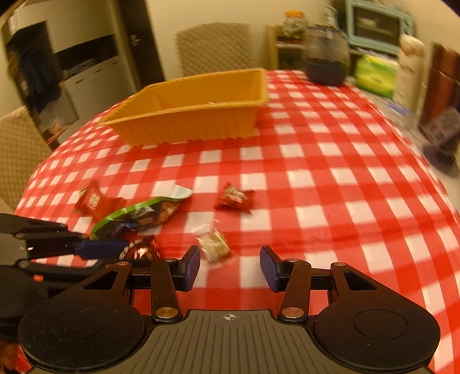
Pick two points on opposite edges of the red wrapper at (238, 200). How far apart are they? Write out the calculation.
True size ≈ 3.5 cm
Endpoints: (219, 194), (252, 205)
Size in pixels = sqrt((252 - 219)^2 + (205 - 194)^2) = 35 px
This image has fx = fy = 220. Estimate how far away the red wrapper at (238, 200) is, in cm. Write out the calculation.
Depth = focal length * true size / size in pixels = 220 * 3.5 / 35 = 22.0 cm
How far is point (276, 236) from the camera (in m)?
0.188
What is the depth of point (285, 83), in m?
0.474
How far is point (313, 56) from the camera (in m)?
0.416
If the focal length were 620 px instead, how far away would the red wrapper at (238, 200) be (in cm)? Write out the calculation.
Depth = focal length * true size / size in pixels = 620 * 3.5 / 35 = 62.0 cm
